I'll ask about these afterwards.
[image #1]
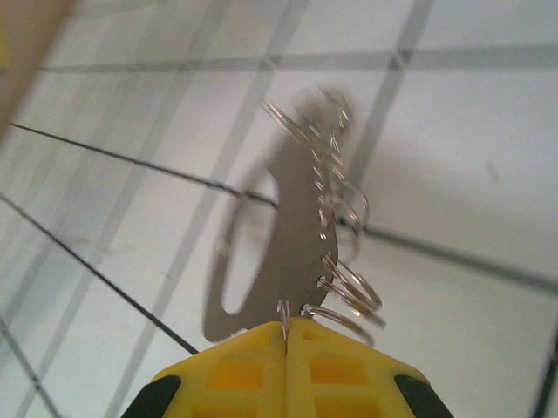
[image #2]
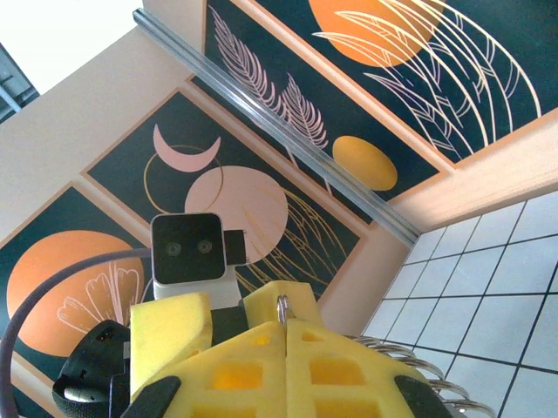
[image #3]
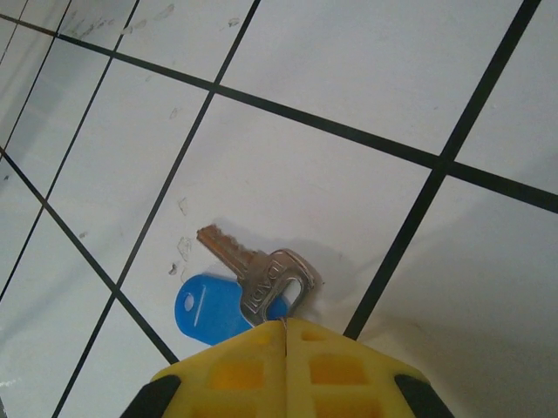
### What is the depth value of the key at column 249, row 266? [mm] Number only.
114

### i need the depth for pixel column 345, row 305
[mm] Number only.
96

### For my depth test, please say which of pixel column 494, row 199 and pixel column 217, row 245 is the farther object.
pixel column 217, row 245

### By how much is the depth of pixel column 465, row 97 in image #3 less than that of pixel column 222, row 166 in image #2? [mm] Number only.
774

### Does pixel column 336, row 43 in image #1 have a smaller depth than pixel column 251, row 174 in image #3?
no

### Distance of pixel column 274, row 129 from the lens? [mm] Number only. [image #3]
124

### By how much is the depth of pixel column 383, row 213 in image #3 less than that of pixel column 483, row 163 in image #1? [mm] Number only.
56

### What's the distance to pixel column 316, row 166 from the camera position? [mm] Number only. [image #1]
199

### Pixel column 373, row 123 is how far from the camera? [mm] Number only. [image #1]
189

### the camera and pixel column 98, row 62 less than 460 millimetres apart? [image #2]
no

